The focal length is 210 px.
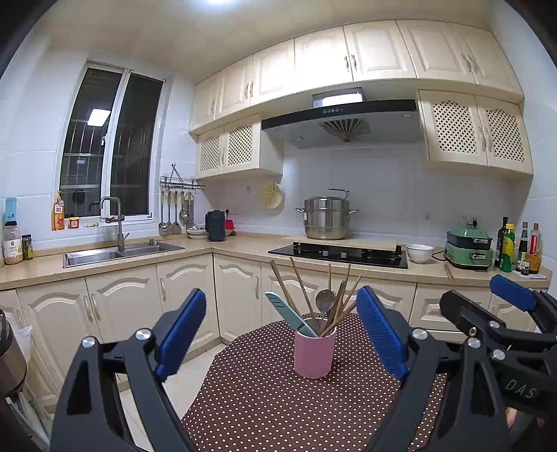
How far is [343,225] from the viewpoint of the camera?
47.46 inches

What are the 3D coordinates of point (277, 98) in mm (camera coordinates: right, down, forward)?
(-16, -877, 1201)

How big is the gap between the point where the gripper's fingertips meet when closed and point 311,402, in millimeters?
321

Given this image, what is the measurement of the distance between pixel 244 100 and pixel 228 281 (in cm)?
128.4

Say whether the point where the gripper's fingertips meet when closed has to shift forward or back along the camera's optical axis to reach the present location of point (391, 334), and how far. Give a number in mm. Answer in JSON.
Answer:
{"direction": "back", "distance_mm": 52}

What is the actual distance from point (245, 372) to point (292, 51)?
67.17 inches

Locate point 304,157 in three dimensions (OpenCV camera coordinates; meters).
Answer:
(0.194, -0.596, 1.612)

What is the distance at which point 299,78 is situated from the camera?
1097mm

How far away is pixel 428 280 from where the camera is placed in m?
0.726

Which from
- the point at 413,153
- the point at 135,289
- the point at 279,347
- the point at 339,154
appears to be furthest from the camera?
the point at 339,154

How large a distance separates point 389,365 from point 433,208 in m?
1.454

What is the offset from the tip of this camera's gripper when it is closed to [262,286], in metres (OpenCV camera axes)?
(-0.099, 0.271, 1.061)

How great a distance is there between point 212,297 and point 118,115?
163.1cm

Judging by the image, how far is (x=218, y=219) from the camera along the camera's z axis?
158.5 centimetres

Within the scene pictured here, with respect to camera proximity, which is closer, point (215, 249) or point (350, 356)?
point (350, 356)

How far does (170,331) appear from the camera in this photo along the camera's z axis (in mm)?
80

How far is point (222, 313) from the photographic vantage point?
1414 millimetres

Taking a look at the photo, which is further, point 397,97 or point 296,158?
point 296,158

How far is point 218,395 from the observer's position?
30.1 centimetres

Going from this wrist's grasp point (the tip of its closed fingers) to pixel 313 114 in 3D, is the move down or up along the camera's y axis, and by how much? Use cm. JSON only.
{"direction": "up", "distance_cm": 66.5}

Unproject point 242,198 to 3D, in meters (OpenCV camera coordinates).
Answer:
(-0.352, -0.327, 1.971)

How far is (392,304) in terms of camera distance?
2.690 feet

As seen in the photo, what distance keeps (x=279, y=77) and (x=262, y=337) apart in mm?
1484

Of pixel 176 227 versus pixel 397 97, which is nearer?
pixel 397 97

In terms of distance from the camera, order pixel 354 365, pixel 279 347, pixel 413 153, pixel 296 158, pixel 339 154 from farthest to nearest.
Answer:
pixel 296 158, pixel 339 154, pixel 413 153, pixel 279 347, pixel 354 365

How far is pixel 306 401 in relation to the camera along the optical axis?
0.985 ft

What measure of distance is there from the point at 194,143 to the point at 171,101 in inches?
19.46
